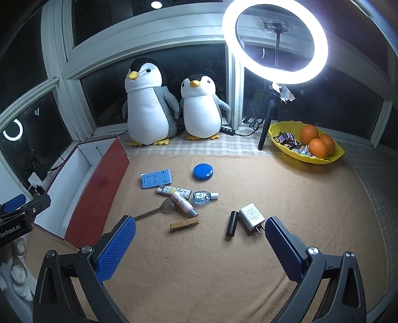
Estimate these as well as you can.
Find which of the blue round lid at (203, 171) and the black stick at (231, 222) lies farther from the camera. Answer in a sentence.
=> The blue round lid sits farther back.
Which is nearer to the camera, would you say: the metal spoon at (167, 206) or the white charger at (252, 217)? Tell me briefly.
=> Should be the white charger.
What's the distance from my viewpoint to the wooden clothespin at (185, 224)? Tell me briefly.
=> Somewhere near 29.3 centimeters.
